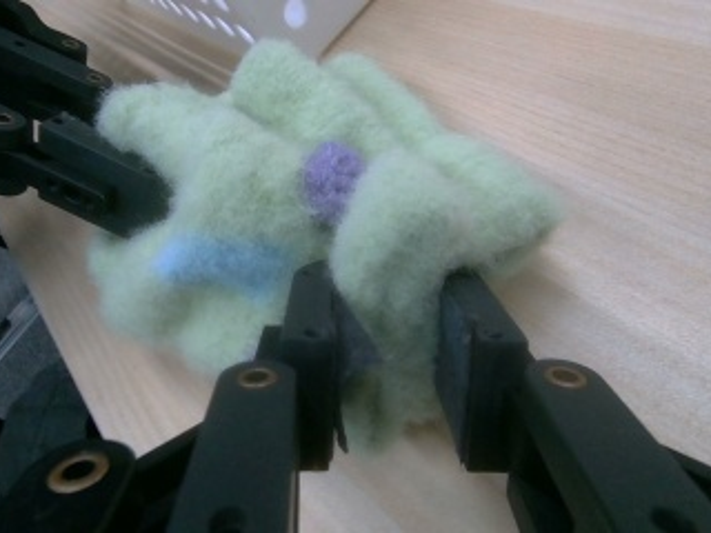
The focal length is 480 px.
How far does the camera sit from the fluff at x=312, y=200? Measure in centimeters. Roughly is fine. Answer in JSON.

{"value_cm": 9}

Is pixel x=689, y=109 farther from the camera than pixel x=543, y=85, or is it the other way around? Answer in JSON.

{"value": "pixel x=543, y=85"}

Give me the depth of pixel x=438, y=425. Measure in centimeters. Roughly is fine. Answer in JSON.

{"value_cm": 10}

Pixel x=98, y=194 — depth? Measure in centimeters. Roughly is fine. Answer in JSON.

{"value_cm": 12}

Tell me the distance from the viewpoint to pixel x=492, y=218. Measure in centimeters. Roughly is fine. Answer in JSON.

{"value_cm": 9}

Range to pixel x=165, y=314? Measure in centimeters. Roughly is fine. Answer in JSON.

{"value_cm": 11}

